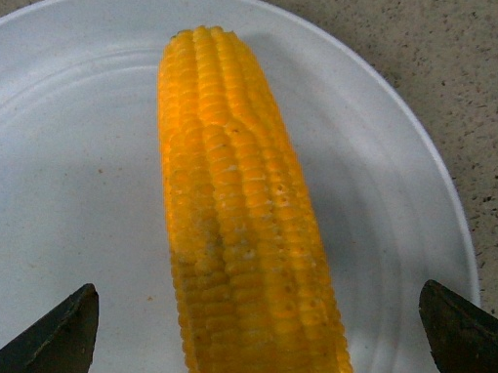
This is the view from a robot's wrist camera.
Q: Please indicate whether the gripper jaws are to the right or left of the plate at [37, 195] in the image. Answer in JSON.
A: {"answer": "right"}
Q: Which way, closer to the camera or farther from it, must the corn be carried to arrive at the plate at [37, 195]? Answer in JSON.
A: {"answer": "farther"}
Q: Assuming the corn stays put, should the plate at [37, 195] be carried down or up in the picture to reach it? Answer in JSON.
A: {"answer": "down"}
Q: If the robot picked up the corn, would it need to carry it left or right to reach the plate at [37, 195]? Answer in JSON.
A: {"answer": "left"}
